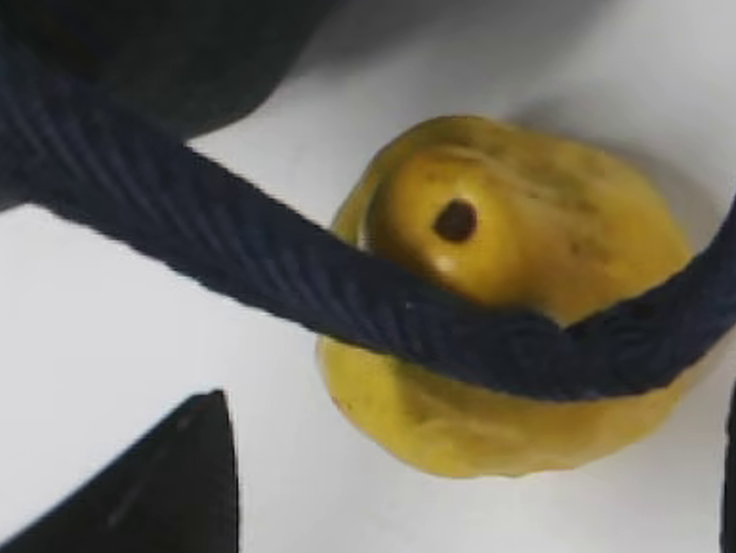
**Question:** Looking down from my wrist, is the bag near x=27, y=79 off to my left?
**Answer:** Yep.

